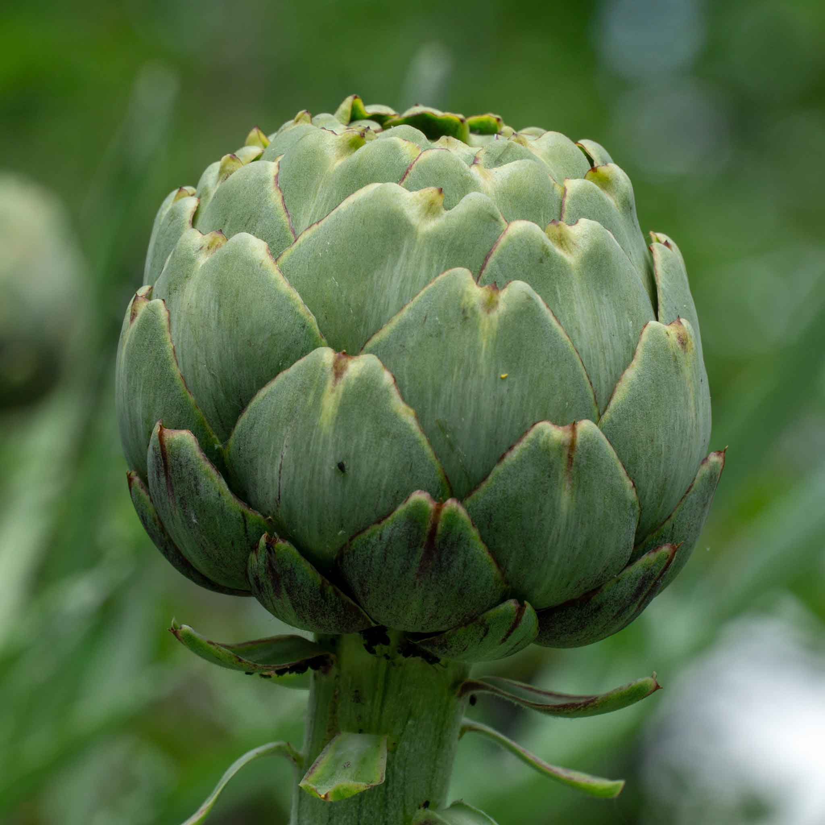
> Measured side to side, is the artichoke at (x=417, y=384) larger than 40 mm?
Yes.
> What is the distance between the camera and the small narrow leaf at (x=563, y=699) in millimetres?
294
